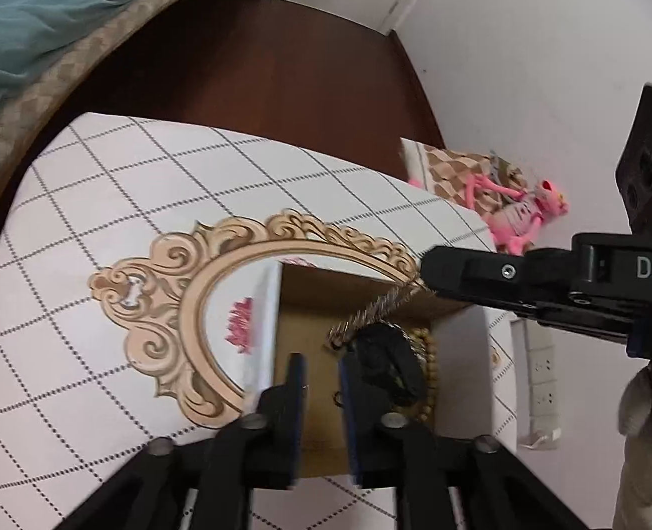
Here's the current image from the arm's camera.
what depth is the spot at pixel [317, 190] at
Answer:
Maybe 0.299 metres.
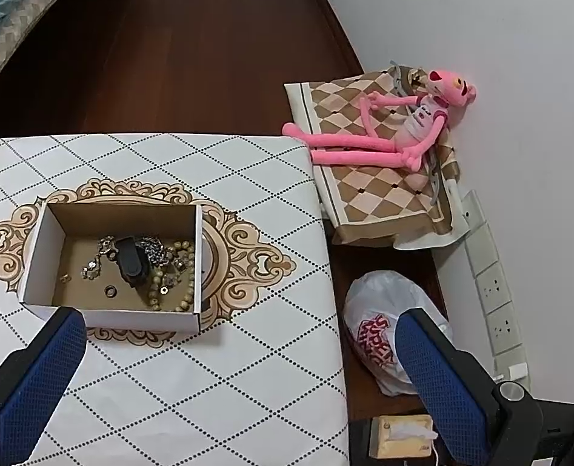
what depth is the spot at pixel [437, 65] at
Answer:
Maybe 0.828 metres.
